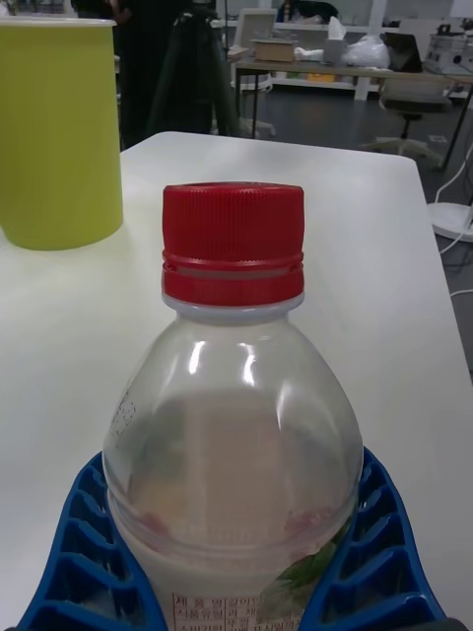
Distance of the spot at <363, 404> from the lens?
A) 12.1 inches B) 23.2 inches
A
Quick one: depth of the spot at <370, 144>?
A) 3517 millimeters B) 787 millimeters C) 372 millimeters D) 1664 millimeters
A
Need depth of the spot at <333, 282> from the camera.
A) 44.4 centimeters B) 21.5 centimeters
A
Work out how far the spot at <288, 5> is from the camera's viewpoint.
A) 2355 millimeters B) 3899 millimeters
B
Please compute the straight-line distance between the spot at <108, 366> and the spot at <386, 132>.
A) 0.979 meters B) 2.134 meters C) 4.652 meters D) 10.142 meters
C
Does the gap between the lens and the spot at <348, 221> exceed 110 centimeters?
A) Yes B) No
B
